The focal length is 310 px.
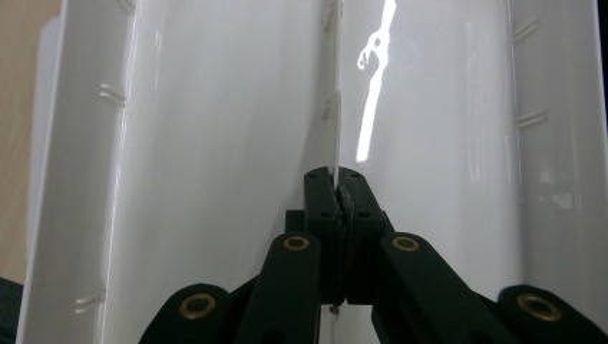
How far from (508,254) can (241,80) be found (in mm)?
193

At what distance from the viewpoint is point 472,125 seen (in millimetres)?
194

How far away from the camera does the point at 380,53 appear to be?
0.194m

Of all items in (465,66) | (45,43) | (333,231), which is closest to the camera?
(333,231)

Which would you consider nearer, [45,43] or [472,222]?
[472,222]

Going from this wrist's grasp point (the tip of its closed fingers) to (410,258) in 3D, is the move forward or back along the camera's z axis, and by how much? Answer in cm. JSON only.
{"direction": "back", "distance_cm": 4.2}

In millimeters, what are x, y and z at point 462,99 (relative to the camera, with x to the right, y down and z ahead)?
(100, -46, 195)

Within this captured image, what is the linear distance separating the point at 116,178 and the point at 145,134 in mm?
30

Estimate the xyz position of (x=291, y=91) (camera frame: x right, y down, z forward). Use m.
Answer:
(-0.008, -0.049, 0.189)

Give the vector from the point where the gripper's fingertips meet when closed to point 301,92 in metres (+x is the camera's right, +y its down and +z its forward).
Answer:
(-0.011, -0.056, 0.076)

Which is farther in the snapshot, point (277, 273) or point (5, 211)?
point (5, 211)

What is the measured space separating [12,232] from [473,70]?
1.374 feet

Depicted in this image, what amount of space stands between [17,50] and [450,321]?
43.3cm

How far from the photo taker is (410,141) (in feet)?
0.624

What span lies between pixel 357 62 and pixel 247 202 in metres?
0.109

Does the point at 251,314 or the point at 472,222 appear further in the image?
the point at 472,222

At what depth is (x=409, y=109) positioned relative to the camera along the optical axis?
192 millimetres

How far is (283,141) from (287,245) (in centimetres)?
11.6

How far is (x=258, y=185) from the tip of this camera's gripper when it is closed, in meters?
0.078

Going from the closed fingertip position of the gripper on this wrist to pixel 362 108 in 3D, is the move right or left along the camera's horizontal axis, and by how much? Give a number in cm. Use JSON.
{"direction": "right", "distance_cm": 2.6}

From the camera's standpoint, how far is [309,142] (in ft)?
0.613

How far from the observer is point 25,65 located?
0.310 metres

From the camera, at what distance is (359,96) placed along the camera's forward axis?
0.191m

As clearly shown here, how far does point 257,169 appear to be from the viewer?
183 millimetres

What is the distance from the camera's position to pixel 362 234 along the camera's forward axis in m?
0.084

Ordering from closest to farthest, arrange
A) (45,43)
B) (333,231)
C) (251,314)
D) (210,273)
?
(251,314)
(333,231)
(210,273)
(45,43)

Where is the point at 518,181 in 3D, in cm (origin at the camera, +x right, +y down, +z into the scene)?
(13.4, 0.6, 19.3)
